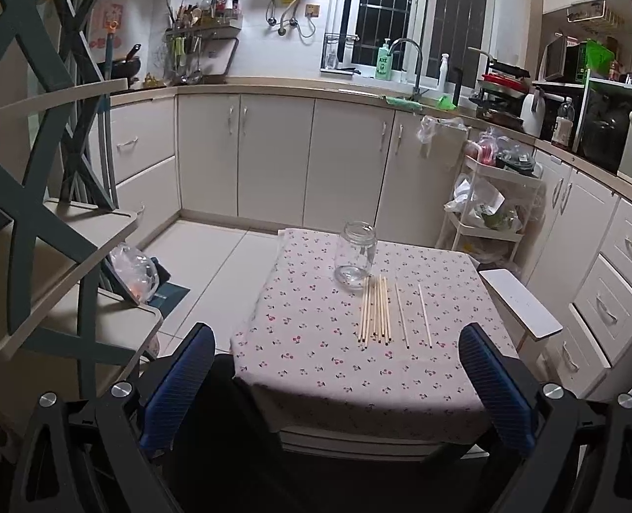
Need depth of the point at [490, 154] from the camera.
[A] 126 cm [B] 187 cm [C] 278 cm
[A]

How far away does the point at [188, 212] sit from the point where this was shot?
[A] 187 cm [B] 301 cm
[A]

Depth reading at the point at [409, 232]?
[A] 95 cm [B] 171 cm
[B]

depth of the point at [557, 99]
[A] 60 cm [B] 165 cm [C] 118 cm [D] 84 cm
[C]

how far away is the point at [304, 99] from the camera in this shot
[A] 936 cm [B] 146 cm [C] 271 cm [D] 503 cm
[B]

